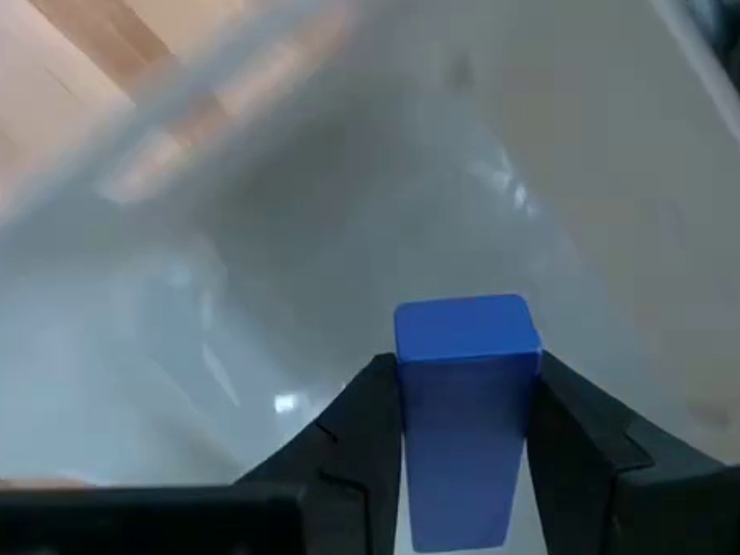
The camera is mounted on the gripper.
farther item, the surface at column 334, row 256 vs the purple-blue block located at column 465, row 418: surface at column 334, row 256
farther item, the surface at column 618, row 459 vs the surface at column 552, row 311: surface at column 552, row 311
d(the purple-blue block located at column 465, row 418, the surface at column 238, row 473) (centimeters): 10
